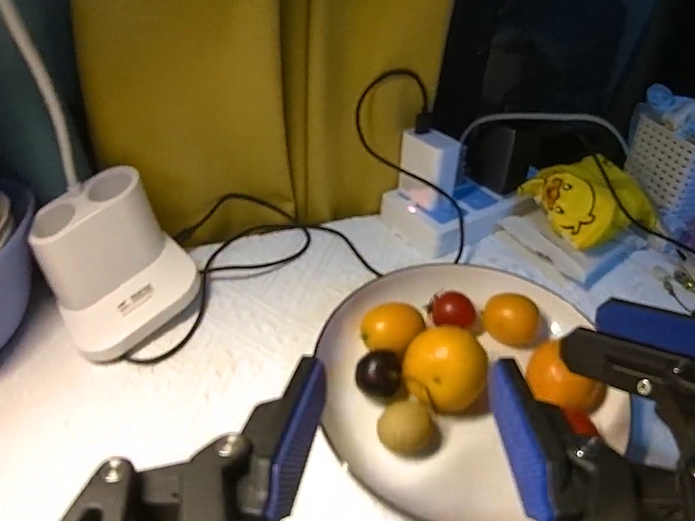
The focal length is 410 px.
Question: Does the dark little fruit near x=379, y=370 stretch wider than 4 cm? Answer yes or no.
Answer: no

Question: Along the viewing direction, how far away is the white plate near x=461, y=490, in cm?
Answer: 17 cm

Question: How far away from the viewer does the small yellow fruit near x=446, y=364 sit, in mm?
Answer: 190 mm

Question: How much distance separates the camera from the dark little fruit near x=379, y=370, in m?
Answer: 0.20 m

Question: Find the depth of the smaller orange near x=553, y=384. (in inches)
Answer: 8 in

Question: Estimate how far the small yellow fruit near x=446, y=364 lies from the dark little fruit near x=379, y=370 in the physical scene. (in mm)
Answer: 33 mm

